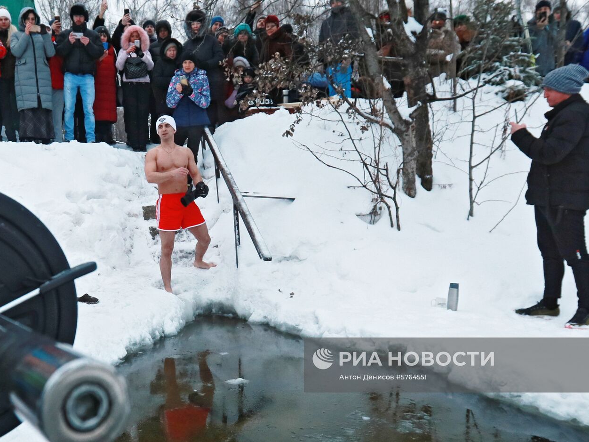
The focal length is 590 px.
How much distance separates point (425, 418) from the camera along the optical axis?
3669mm

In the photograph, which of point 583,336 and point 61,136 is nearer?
point 583,336

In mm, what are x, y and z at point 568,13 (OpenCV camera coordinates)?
(4244, -3219, 9050)

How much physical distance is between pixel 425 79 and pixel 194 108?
3.19 meters

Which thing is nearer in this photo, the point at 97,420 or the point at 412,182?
the point at 97,420

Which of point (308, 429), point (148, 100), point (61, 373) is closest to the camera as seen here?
point (61, 373)

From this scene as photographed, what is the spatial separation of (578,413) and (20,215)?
3.38 meters

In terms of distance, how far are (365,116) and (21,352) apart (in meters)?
6.43

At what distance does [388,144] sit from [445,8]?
12.3 ft

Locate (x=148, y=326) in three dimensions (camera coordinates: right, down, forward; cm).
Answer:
(-129, 93, 522)

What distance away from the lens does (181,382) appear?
14.0 feet

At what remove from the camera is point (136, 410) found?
3.80 metres

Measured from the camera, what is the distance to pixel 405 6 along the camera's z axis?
7501 millimetres

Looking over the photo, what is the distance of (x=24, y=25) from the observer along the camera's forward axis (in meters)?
7.86

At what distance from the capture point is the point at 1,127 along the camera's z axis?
28.9ft

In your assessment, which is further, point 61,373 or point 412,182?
point 412,182

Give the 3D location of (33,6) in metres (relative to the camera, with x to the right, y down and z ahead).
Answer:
(-4.37, -3.60, 9.92)

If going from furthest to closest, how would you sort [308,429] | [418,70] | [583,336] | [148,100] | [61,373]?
[148,100] > [418,70] > [583,336] > [308,429] > [61,373]

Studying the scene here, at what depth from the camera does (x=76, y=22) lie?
788 cm

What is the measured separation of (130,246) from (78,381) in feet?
20.7

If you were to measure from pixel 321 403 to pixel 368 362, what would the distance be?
813 millimetres

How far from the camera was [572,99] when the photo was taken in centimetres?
467

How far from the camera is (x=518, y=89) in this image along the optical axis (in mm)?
8744
